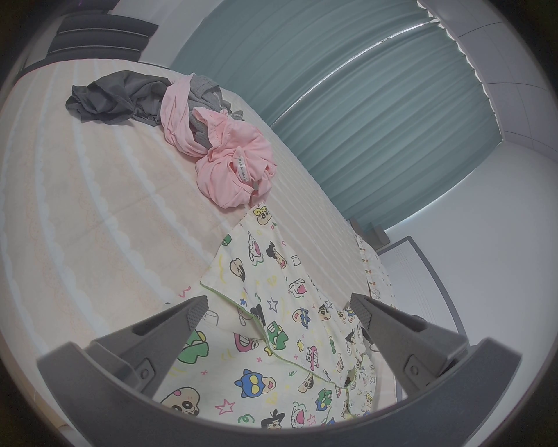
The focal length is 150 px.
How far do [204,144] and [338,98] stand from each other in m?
1.39

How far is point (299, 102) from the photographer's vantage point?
3.691 ft

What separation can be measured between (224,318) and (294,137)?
147.3 centimetres

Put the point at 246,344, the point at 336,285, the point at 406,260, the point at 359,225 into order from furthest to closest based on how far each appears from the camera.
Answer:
the point at 359,225
the point at 406,260
the point at 336,285
the point at 246,344

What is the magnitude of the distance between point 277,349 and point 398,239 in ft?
5.43

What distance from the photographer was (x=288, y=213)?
48.2 cm

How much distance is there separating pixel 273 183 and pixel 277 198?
0.249 ft

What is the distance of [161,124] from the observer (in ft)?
0.82

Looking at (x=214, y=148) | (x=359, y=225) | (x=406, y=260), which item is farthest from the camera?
(x=359, y=225)

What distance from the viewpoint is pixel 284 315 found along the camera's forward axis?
0.812ft

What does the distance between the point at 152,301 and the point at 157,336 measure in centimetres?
12.5

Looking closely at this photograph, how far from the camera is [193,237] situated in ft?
0.68

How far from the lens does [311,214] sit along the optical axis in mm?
651

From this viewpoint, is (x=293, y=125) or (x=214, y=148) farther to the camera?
(x=293, y=125)

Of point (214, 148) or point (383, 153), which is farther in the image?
point (383, 153)

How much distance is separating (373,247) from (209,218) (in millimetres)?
1634

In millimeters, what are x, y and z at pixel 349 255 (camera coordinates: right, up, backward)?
(400, -176, -786)

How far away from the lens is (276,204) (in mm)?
454

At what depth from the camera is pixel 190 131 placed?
0.23 m

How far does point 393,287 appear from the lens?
3.077 feet

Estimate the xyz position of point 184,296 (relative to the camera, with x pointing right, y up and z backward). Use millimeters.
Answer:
(-110, -86, -148)

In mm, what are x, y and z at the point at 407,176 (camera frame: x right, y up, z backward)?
(1307, 478, -1192)
